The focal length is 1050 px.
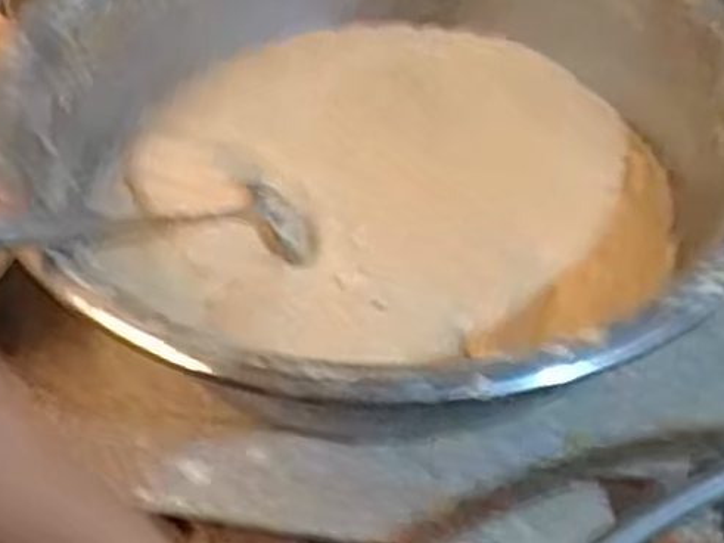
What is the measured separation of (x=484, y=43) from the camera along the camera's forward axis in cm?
103.7

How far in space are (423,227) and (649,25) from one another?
0.914 feet

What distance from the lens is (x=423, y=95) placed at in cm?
98.0

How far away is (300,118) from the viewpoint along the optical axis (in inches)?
38.05

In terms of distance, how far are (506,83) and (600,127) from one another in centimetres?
10.1

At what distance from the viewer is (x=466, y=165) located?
946 millimetres

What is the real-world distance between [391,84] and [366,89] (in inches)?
0.95

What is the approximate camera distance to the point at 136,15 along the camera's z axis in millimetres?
951

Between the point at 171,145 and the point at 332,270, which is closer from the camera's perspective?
the point at 332,270

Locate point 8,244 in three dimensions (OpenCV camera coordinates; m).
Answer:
(-0.215, -0.016, 0.640)

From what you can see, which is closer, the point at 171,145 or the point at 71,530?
the point at 71,530

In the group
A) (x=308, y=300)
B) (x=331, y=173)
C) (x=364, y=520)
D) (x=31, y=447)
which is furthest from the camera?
(x=331, y=173)

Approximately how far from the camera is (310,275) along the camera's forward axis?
85.2 cm

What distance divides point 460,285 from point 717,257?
23.7 cm

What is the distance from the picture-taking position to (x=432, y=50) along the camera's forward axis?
1.027 meters

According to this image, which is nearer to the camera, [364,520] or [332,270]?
[364,520]

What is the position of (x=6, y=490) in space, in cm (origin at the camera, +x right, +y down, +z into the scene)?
(-14.8, 9.1, 43.5)

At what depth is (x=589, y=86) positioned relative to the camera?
1.014m

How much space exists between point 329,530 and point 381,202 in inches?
11.76

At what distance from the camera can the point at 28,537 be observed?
0.448 m

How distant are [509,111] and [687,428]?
0.348 m

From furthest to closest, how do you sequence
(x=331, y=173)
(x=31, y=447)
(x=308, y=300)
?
(x=331, y=173) → (x=308, y=300) → (x=31, y=447)

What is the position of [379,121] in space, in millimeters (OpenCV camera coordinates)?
(16, -134, 958)
